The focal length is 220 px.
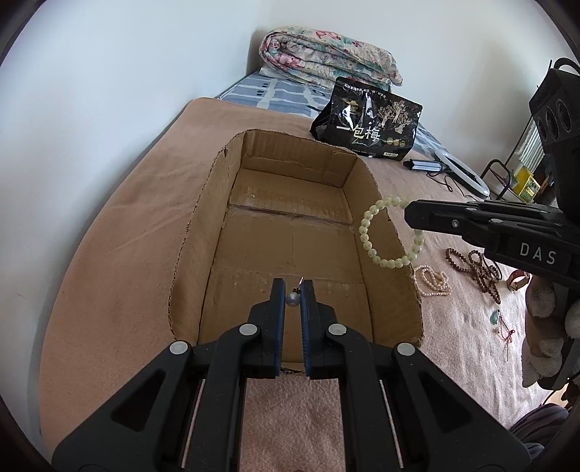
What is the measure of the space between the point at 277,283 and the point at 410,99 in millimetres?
1857

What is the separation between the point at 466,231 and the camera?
0.098 m

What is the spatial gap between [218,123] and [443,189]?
544 millimetres

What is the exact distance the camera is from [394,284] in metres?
0.179

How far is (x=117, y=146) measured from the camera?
231mm

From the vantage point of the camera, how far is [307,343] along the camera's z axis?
7.6 cm

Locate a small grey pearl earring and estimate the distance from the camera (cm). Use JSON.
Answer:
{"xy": [291, 298], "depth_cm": 11.9}

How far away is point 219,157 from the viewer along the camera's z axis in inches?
8.44

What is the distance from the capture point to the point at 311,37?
74.1 cm

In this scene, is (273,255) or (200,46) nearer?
(273,255)

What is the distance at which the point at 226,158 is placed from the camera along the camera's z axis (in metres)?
0.234

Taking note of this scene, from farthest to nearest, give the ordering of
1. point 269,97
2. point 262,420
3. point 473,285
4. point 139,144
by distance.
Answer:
point 269,97
point 139,144
point 473,285
point 262,420

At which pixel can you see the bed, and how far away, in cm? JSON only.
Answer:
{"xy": [119, 231], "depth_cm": 19.3}

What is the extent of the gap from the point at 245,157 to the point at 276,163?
4.4cm

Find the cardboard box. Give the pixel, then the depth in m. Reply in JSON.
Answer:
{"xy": [290, 231], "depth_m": 0.245}

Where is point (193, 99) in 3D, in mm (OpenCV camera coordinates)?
(-235, -312, 440)

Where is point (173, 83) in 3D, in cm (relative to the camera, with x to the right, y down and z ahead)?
(-23.0, -28.3, 32.5)

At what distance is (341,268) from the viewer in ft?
0.747

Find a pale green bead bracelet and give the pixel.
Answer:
(376, 231)

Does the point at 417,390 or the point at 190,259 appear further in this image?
the point at 190,259

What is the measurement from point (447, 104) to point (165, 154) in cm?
201.8
